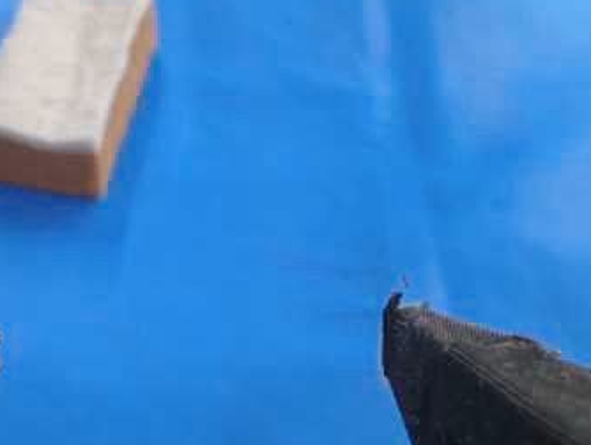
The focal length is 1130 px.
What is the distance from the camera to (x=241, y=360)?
0.401m

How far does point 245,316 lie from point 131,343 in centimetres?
4.3

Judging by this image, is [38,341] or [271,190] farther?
[271,190]

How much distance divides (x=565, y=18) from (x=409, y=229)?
0.559 ft

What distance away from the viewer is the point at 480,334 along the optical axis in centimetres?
14.5

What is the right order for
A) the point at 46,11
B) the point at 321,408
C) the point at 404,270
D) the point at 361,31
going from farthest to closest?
the point at 361,31, the point at 46,11, the point at 404,270, the point at 321,408

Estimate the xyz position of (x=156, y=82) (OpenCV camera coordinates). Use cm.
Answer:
(-6.2, -6.2, 50.1)

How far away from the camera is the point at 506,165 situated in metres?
0.482

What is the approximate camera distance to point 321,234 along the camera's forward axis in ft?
1.466

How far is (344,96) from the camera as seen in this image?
50.6cm

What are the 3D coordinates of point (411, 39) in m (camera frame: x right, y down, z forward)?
(0.053, -0.085, 0.539)

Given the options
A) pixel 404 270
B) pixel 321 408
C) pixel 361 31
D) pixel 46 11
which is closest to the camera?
pixel 321 408

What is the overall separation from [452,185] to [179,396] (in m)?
0.153

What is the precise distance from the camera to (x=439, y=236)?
450 mm

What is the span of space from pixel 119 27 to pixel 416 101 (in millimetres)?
134

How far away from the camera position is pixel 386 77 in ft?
1.697

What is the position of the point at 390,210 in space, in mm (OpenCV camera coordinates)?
(38, -5, 459)

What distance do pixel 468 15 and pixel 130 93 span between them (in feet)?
0.577

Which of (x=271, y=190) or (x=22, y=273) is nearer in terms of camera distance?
(x=22, y=273)

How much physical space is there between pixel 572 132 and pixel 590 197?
4.0 centimetres

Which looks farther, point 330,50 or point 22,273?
point 330,50

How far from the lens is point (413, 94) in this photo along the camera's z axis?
1.675ft

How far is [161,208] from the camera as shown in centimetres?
44.9
